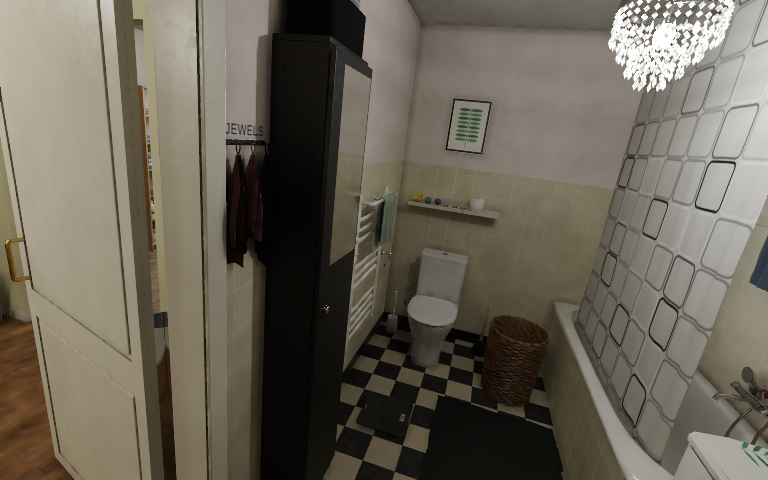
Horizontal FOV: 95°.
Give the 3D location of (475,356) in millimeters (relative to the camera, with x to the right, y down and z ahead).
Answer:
(767, 976, 2988)

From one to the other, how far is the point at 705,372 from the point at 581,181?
139.2 centimetres

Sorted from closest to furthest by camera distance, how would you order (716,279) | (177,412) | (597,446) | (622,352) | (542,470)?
(177,412), (716,279), (597,446), (622,352), (542,470)

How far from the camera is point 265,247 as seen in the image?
1.183 metres

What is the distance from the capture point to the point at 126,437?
4.019 ft

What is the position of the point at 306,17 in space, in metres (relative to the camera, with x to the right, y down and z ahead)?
(-0.229, -0.656, 1.052)

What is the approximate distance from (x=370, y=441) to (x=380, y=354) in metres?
0.859

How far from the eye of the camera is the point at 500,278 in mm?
2984

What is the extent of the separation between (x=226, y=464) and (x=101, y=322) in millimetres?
634

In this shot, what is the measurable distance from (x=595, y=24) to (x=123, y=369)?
10.089ft

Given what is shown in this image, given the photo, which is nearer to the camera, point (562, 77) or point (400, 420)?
point (400, 420)

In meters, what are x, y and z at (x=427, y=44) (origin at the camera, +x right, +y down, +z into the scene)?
(0.332, -1.494, 2.725)

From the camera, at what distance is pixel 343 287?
146.9 cm

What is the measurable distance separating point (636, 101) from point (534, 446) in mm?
2354

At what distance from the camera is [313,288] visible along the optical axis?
1230 millimetres

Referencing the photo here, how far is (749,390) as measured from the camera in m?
1.700

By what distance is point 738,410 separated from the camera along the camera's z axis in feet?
5.833

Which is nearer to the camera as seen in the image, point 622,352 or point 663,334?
point 663,334

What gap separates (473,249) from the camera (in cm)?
299.1

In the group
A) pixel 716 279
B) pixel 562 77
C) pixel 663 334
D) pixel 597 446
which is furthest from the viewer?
pixel 562 77

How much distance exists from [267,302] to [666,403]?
5.222 ft

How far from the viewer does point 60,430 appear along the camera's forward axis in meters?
1.597

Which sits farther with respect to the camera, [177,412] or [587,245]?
[587,245]
